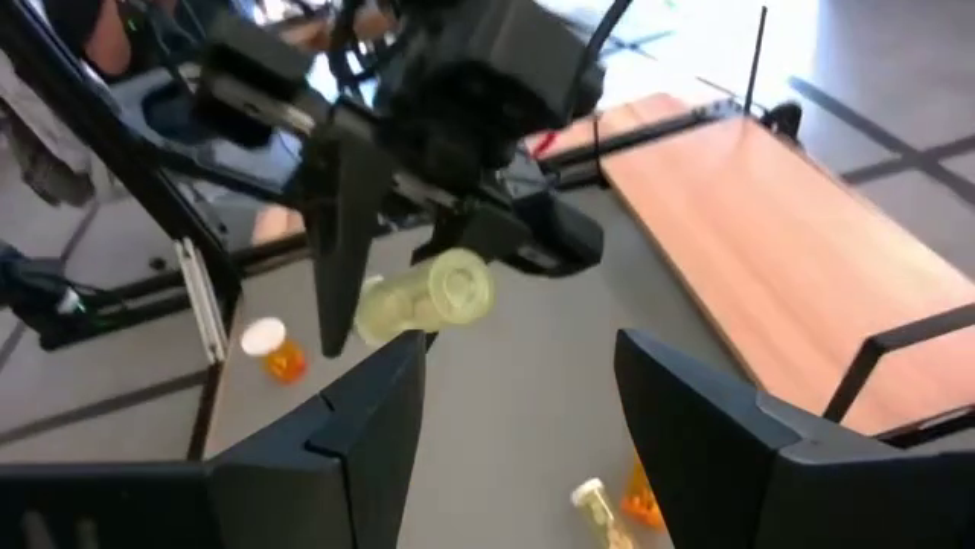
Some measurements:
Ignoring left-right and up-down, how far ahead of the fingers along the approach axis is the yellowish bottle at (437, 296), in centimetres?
Estimated 4.9 centimetres.

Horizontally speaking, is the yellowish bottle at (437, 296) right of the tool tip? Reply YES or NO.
NO

